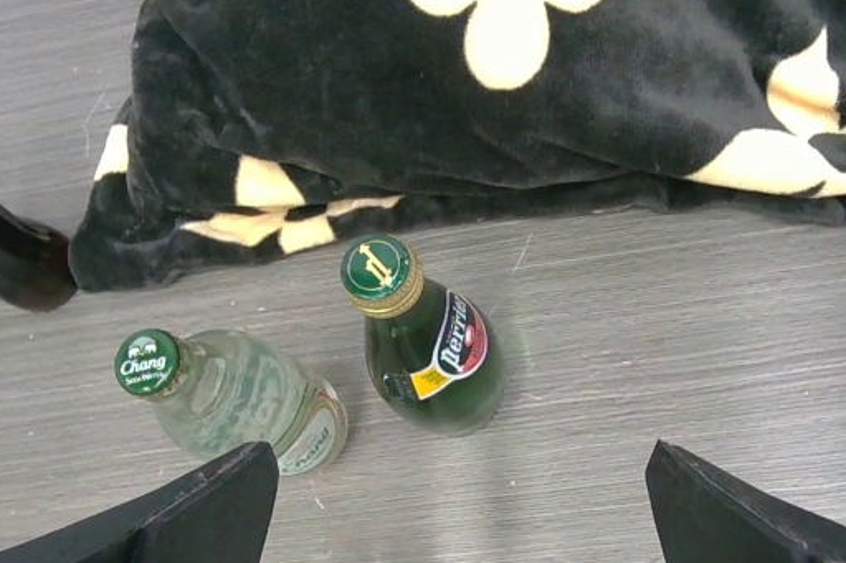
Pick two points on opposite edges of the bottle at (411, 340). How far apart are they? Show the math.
Physical size ≈ 5.5 cm
Edge pixels: (372, 380), (459, 293)
Apparent size = √((459 - 372)² + (380 - 293)²) = 123 px
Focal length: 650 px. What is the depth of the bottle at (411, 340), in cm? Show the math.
Distance = focal length × physical size / apparent size = 650 × 5.5 / 123 = 29.1 cm
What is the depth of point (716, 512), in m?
0.109
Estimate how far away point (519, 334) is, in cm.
40.5
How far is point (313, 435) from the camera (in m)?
0.339
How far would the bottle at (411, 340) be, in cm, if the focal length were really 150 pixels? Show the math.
Distance = focal length × physical size / apparent size = 150 × 5.5 / 123 = 6.7 cm
